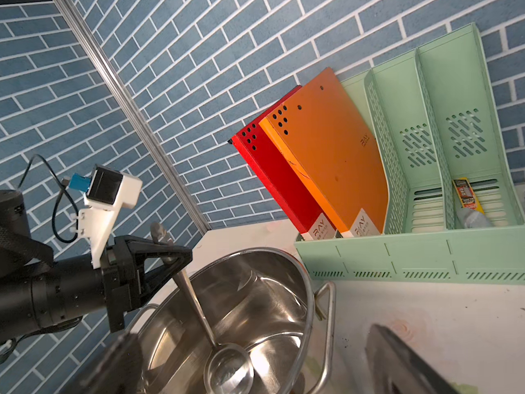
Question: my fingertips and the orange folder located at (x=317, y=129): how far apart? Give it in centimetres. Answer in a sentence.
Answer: It measures 40.6 cm.

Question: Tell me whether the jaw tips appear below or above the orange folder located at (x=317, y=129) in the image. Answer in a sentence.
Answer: The jaw tips appear below the orange folder located at (x=317, y=129) in the image.

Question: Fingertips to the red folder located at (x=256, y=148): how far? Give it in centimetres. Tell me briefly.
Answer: Approximately 38.4 cm.

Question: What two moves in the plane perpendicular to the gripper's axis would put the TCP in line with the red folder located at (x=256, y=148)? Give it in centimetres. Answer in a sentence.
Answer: Aligning the claw with the red folder located at (x=256, y=148) in gripper coordinates takes 1.5 cm to the right and 7.2 cm down.

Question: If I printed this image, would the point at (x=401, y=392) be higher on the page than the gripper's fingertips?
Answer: No.

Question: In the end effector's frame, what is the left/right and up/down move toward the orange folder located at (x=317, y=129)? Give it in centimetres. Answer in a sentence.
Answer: It's 11.5 cm to the right and 4.4 cm down.

